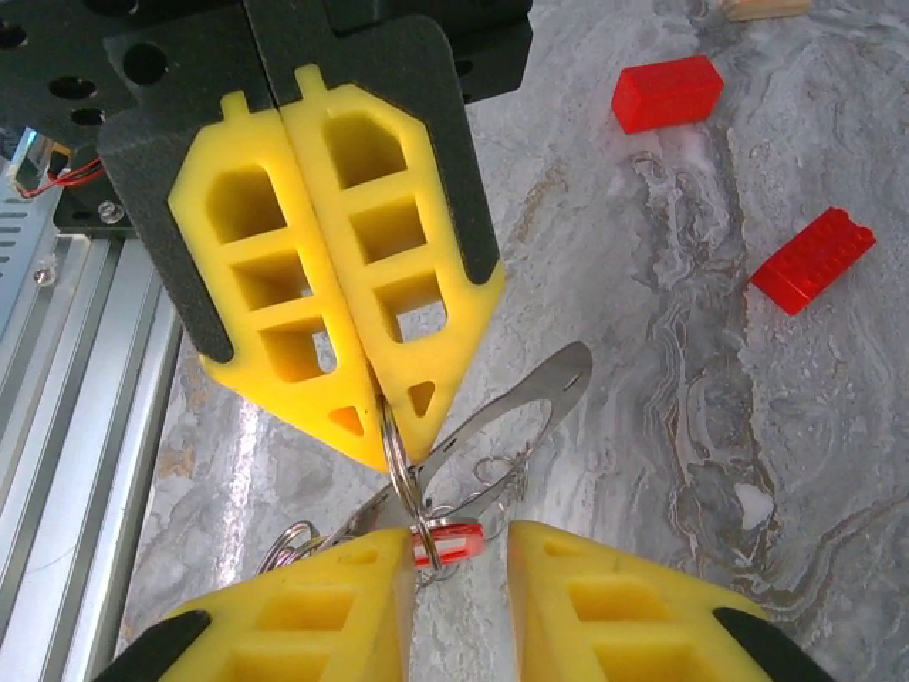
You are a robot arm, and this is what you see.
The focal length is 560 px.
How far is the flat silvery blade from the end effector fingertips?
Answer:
Estimated at 7.6 in.
